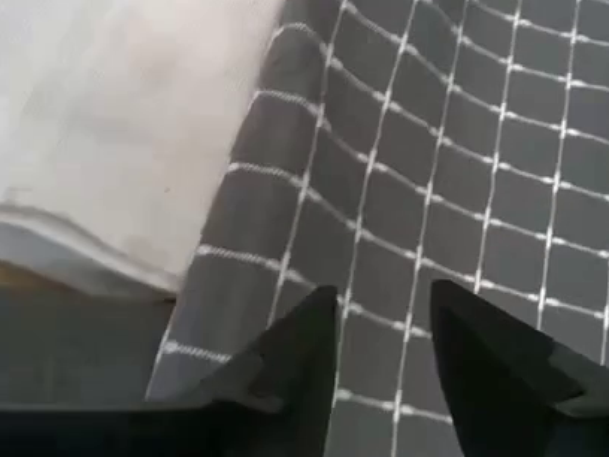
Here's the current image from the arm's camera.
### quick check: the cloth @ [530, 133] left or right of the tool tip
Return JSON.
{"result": "right"}

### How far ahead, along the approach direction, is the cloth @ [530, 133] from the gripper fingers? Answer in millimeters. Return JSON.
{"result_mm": 154}

